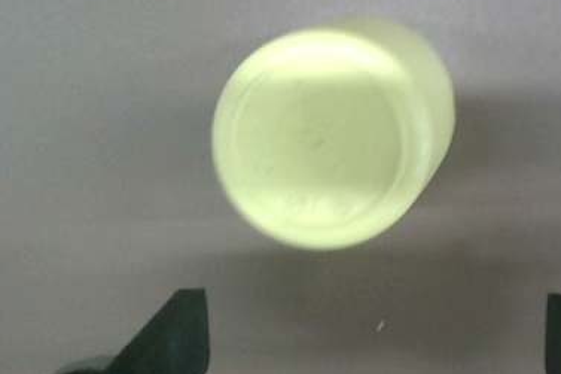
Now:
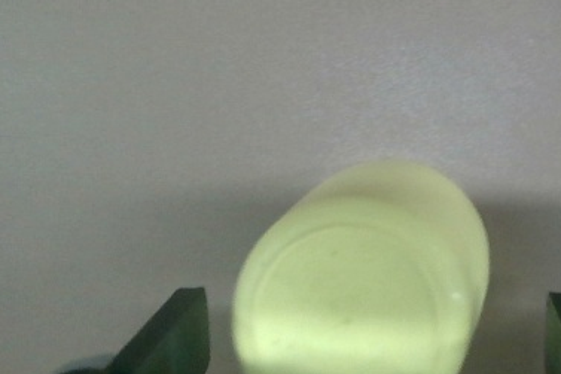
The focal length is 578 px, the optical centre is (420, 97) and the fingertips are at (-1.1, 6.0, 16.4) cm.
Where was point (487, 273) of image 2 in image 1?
[457, 123]
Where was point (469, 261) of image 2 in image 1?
[432, 98]
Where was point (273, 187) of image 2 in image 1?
[243, 51]
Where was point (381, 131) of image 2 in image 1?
out of view
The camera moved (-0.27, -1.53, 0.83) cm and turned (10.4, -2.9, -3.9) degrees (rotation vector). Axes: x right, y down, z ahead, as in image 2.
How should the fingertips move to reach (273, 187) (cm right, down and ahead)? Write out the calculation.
In image 1: (243, 51)
Lens distortion: small
With the camera's turn undone = (243, 51) rotated by (-10.4, 2.9, 3.9) degrees = (274, 145)
Disparity in y = 145 - 187 = -42 px
Pixels from centre = 145 - 97 = 48 px
Depth = (focal length * move down - pixels from centre * move ahead) / disparity = (578 * (-1.53) - 48 * 0.83) / (-42) = (-884.34 - 39.84) / (-42) = -924.18 / (-42) = 22.0 cm
Right of the camera = (x - centre x) * depth / focal length = (273 - 420) * 22.0 / 578 = -5.6 cm
Down from the camera = (y - centre y) * depth / focal length = (187 - 97) * 22.0 / 578 = 3.4 cm
Offset = (right, down, depth) - fingertips = (-5.6, 3.4, 22.0) - (-1.1, 6.0, 16.4) = (-4.5, -2.6, 5.6) cm
If I closed now, would that point be between the fingertips? no
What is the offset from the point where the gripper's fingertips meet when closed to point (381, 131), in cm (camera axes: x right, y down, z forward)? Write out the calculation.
In image 1: out of view, so can't triangulate
Depth by eye: about 22.1 cm
Right of the camera = (x - centre x) * depth / focal length = (381 - 420) * 22.1 / 578 = -1.5 cm
Down from the camera = (y - centre y) * depth / focal length = (131 - 97) * 22.1 / 578 = 1.3 cm
Offset = (right, down, depth) - fingertips = (-1.5, 1.3, 22.1) - (-1.1, 6.0, 16.4) = (-0.4, -4.7, 5.7) cm
If I closed now, would that point be between the fingertips? no
